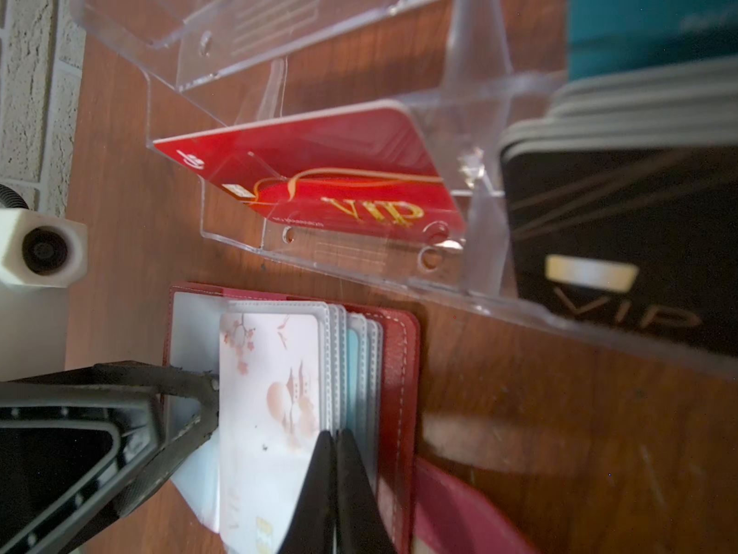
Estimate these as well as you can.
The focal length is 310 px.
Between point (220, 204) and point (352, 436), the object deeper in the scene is point (220, 204).
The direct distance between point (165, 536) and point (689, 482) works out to 24.5 cm.
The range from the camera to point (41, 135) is 36.6 cm.
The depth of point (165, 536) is 18.1 cm.
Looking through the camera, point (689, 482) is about 7.0 cm away.
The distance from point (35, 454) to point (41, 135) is 48.1 cm.
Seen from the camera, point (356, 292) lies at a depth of 11.2 cm.
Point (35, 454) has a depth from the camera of 9.8 cm.
